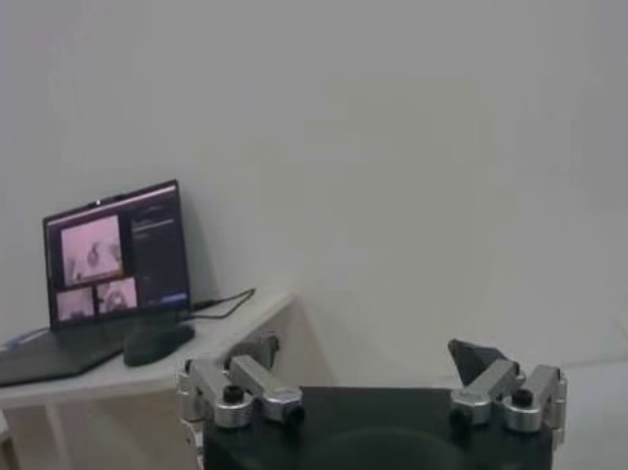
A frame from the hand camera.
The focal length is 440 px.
**Question:** distance from camera to the mouse at pixel (158, 342)? Answer in a sentence.
**Answer:** The camera is separated from the mouse at pixel (158, 342) by 0.590 m.

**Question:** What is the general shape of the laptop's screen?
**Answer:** Rectangular

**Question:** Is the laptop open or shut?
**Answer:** The laptop is open.

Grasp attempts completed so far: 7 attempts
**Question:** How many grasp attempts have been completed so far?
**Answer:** Seven grasp attempts have been completed so far.

**Question:** What distance is the spot at pixel (46, 270) from the camera at? Answer in a sentence.
**Answer:** In this image, the depth of the spot at pixel (46, 270) is roughly 1.047 m.

**Question:** camera to the laptop at pixel (114, 252) distance pls
Answer in a sentence.
**Answer:** From the lens, the laptop at pixel (114, 252) is about 0.919 m away.

**Question:** what depth is the spot at pixel (304, 205) at
Answer in a sentence.
**Answer:** In this image, the depth of the spot at pixel (304, 205) is roughly 0.798 m.

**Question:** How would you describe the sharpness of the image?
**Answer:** Slightly blurry and soft

